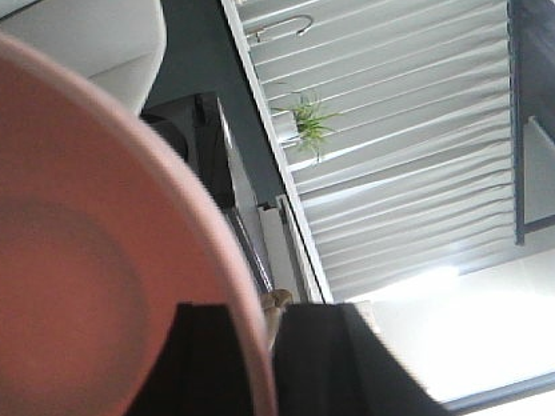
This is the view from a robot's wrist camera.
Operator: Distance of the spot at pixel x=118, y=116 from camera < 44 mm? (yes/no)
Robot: No
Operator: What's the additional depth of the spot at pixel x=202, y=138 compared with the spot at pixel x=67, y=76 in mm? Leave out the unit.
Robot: 1911
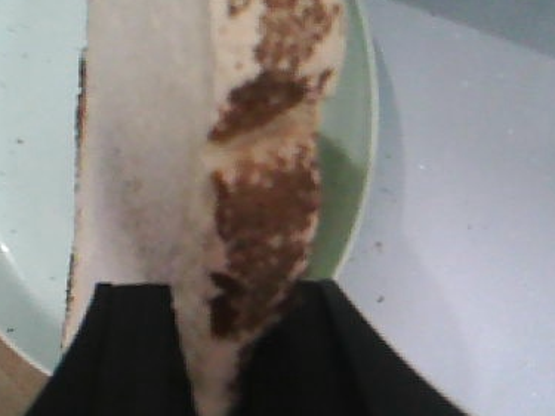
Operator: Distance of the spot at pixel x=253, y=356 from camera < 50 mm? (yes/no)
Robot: No
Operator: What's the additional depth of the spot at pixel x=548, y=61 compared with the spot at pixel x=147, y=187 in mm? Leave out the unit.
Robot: 79
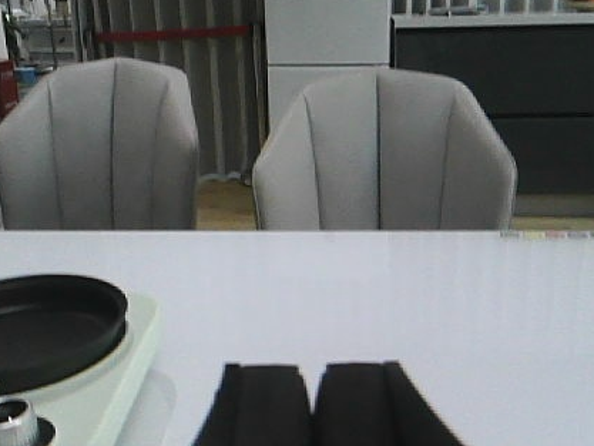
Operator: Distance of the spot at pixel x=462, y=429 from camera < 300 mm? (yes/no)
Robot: No
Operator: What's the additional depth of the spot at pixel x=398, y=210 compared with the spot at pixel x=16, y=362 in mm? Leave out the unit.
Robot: 848
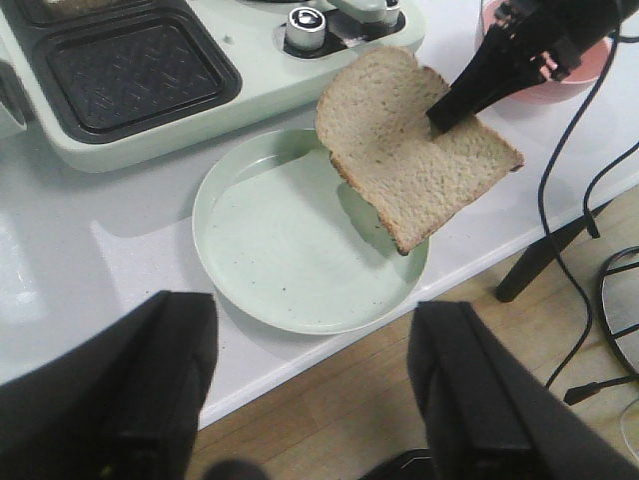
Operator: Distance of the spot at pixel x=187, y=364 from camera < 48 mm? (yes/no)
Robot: No
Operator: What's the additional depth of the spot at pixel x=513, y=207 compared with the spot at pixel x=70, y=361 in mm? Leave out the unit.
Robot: 361
